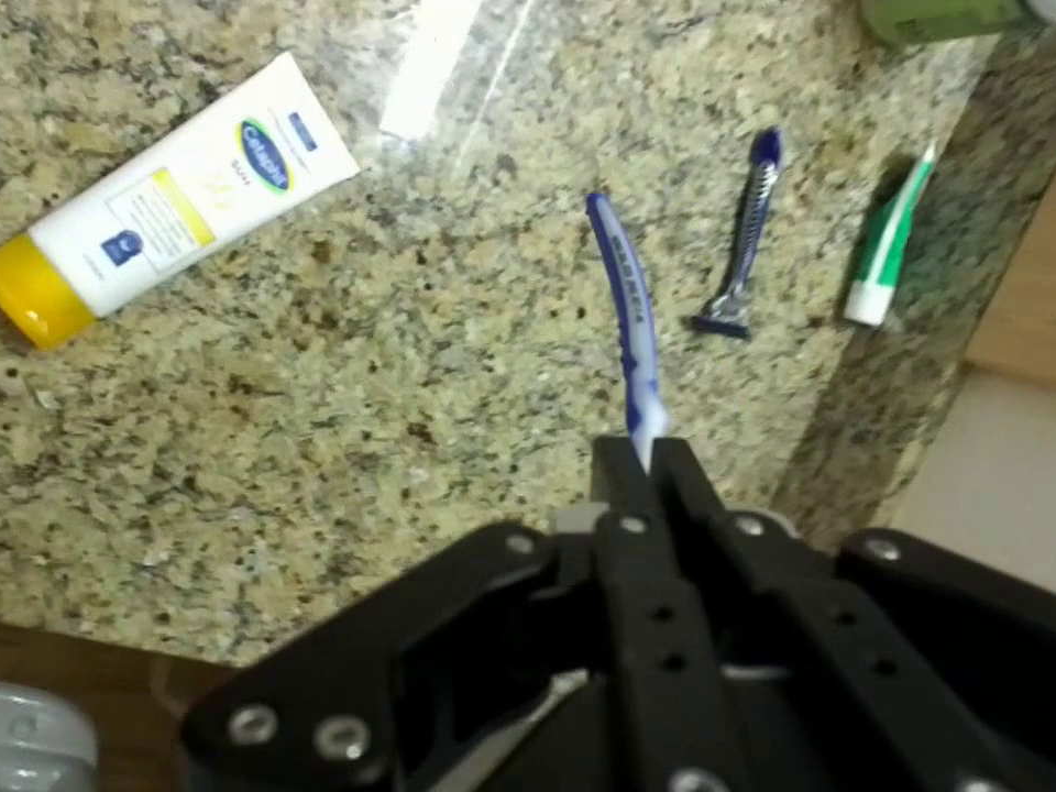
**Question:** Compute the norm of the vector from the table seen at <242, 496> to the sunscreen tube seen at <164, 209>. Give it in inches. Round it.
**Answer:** Approximately 6 inches.

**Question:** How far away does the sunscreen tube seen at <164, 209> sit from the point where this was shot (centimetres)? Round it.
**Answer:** Approximately 35 centimetres.

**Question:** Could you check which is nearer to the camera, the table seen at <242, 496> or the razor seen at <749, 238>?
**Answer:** The table.

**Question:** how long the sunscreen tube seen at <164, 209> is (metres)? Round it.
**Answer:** Approximately 0.16 metres.

